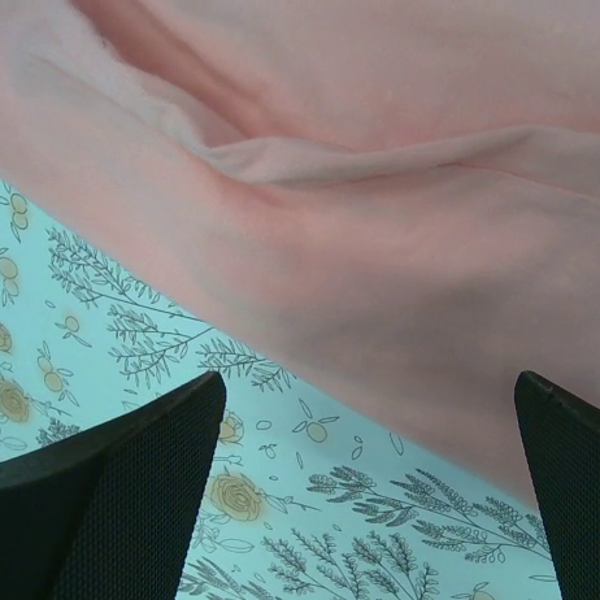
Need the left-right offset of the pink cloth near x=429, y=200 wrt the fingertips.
right 1.9 centimetres
